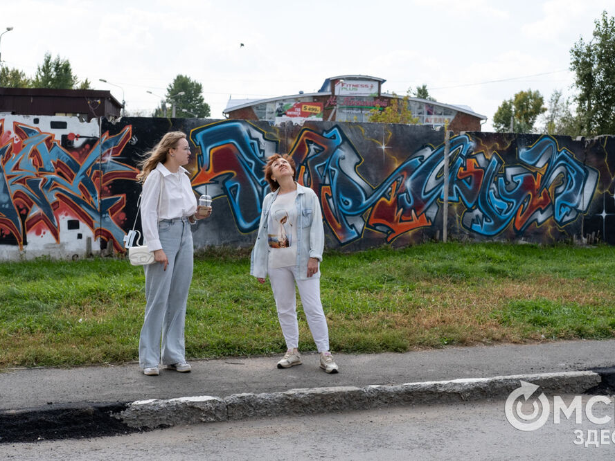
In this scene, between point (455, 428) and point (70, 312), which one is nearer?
point (455, 428)

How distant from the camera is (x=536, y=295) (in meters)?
7.91

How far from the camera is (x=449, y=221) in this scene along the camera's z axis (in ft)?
36.6

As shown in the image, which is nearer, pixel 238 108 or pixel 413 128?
pixel 413 128

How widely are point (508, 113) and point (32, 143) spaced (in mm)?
53323

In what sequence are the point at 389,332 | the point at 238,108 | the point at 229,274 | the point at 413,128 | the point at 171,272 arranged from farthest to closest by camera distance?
the point at 238,108 → the point at 413,128 → the point at 229,274 → the point at 389,332 → the point at 171,272

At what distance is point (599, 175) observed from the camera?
11.9 m

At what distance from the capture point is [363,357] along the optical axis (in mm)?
5774

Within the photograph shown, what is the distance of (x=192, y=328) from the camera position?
6382 mm

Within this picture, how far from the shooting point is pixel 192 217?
5382mm

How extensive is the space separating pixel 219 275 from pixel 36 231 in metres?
2.93

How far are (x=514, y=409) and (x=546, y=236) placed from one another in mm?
7377

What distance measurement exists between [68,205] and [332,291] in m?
4.35

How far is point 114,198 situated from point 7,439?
238 inches

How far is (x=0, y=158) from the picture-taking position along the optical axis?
9597 millimetres

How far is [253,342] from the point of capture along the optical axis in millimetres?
5960

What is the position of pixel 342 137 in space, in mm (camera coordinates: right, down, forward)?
(555, -1479, 10649)

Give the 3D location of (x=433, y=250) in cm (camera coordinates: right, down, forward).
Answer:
(200, 31, 1063)

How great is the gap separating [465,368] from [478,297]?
2565mm

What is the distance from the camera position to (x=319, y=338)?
5.41m

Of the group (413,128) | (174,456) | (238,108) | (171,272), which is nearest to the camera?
(174,456)

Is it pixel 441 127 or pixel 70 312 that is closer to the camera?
pixel 70 312

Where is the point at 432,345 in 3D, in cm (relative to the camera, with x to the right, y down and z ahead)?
(114, 105, 613)
